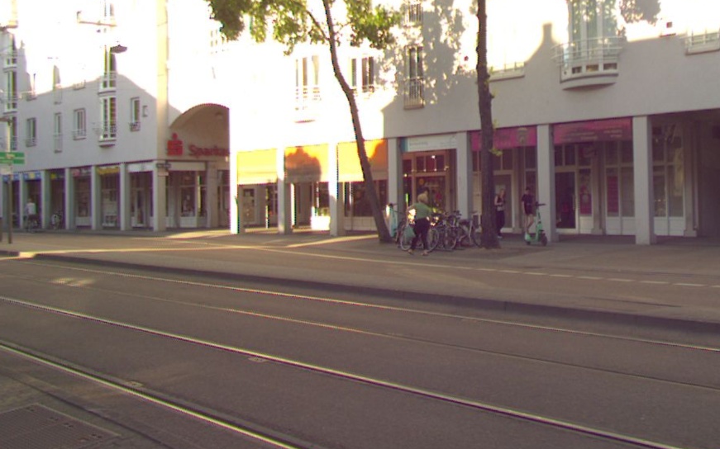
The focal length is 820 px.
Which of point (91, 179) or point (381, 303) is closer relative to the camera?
point (381, 303)

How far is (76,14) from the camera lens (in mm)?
48052

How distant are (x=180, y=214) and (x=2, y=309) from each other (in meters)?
32.3

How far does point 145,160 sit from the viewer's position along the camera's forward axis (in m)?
42.4

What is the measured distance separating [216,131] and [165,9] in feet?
21.0

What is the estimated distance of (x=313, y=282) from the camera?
50.5ft

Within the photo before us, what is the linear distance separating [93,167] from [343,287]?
35448 mm

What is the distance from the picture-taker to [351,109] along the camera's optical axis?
3068 centimetres

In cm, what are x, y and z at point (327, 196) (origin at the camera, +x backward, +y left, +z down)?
(-3681, 134, -122)

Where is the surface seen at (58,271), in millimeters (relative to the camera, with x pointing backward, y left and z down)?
(-22864, 7724, 1121)

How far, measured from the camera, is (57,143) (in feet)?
163

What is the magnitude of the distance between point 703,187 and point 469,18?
9043mm

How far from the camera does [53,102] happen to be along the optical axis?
165 ft

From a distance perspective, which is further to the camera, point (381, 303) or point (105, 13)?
point (105, 13)

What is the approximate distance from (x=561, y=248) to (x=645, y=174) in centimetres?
372

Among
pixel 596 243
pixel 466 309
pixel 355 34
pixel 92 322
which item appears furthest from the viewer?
pixel 355 34

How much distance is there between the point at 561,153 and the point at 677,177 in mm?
4107

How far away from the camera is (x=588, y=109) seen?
2286cm

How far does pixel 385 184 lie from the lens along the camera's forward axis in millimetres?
29405

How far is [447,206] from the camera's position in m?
31.0

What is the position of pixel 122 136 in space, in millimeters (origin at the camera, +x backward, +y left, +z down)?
(-44114, 11985, -4465)

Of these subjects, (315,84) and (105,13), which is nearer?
(315,84)

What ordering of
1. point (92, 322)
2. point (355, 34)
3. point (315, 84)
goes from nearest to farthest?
point (92, 322), point (355, 34), point (315, 84)
